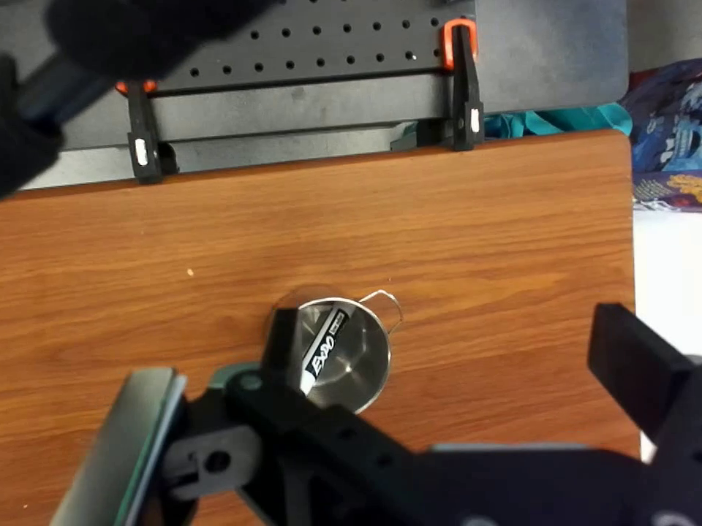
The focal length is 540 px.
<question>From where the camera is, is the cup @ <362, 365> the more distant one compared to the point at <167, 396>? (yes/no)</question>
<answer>yes</answer>
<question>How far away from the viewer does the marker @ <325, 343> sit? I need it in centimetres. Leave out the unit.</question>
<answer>40.5</answer>
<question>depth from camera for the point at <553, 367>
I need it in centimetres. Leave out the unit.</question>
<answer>50.4</answer>
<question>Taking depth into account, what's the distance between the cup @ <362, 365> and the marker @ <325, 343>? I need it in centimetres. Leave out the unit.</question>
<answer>6.5</answer>
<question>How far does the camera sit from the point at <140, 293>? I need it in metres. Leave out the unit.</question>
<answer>0.427</answer>
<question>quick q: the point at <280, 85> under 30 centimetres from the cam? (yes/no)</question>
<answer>no</answer>
